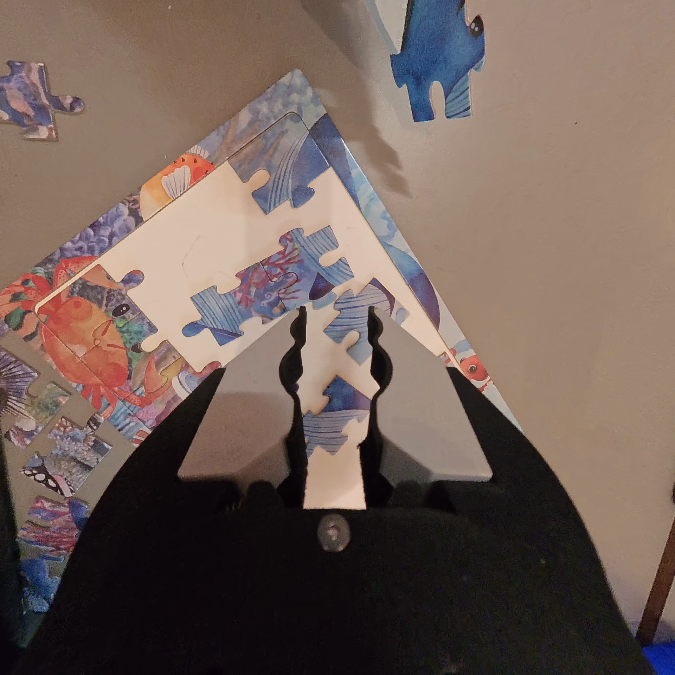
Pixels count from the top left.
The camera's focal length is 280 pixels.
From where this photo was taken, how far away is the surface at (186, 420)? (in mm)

74 mm

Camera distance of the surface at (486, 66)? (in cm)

16.2 cm

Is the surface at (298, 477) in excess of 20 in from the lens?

no

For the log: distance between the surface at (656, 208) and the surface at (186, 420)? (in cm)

29.5 cm

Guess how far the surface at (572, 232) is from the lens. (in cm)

18.5 cm

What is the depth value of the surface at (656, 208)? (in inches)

7.4 in

